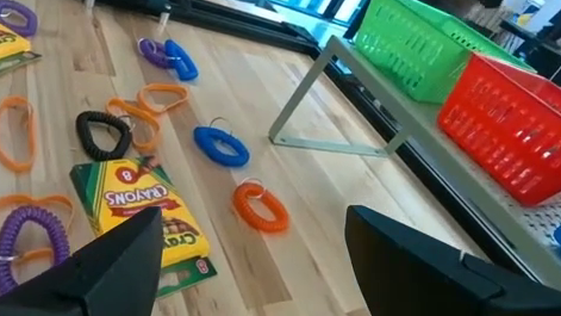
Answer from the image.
State the lateral offset of the red basket at (523, 128) with respect to the gripper tips. Give it in inches. Reply in plain English.

7.4 in right, approximately.

how far left-right is the purple coil at (25, 214) relative to the hand
Give it in inches. Reply in plain English.

Should be 5.3 in left.

How much reach is still needed along the approach axis to get level with the orange coil at (248, 191) in inches? Reply in plain English.

9.0 in from the fingertips.

Approach-axis distance from fingertips to the purple coil at (25, 214), please. Give it in inches. Reply in plain English.

Roughly 4.3 in ahead of the tips.

distance from camera to the red basket at (523, 128) in inches? Reply in plain English.

The camera is 9.9 in from the red basket at (523, 128).

